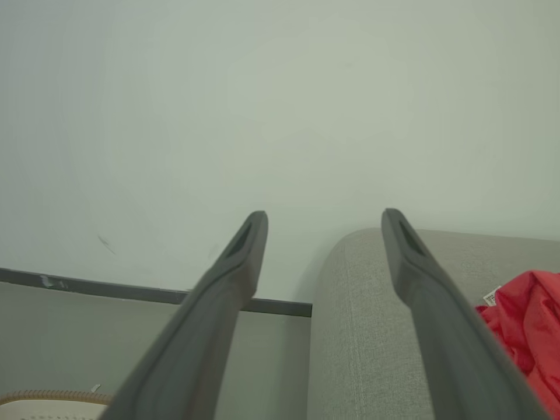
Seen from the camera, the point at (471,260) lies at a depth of 40.1 cm.
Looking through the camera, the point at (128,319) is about 73.9 cm away.
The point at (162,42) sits 49.1 cm from the camera.
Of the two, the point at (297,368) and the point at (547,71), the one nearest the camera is the point at (547,71).
